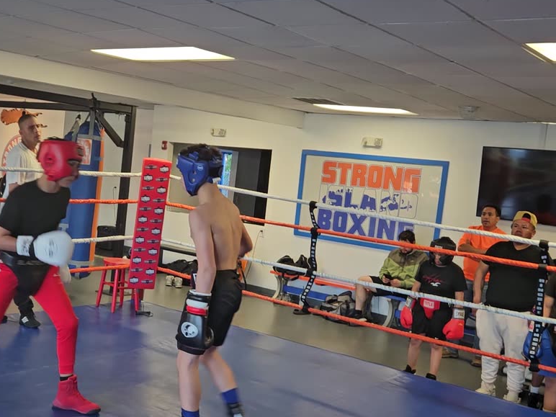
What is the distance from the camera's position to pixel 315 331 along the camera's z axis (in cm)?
637

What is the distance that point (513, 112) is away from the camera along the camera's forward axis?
601cm

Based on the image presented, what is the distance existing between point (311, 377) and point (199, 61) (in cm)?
232

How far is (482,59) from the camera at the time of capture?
3.72 metres

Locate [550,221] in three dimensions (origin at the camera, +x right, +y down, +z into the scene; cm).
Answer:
(247, 12, 659)

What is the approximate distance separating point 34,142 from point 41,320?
49.7 inches

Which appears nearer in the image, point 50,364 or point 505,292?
point 50,364

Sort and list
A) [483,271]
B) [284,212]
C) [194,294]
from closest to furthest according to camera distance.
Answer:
1. [194,294]
2. [483,271]
3. [284,212]

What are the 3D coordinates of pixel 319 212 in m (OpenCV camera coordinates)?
(0.47, 0.05, 7.98)

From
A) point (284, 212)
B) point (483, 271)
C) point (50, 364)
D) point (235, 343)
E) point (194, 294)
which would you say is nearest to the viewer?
point (194, 294)

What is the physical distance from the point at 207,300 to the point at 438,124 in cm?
531

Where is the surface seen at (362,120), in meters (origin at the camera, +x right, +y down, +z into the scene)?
(0.92, -0.96, 7.74)

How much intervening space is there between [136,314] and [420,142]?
4.01 meters

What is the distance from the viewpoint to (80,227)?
6751mm

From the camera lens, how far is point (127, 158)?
6.30 metres

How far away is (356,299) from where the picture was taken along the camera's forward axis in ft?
22.0

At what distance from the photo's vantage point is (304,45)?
3.74 metres

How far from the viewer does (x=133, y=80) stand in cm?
628

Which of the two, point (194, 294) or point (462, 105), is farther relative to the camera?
point (462, 105)

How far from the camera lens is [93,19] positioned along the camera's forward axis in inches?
141

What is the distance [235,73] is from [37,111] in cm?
751

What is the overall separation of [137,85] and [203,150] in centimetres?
405

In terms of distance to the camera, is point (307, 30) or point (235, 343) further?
point (235, 343)
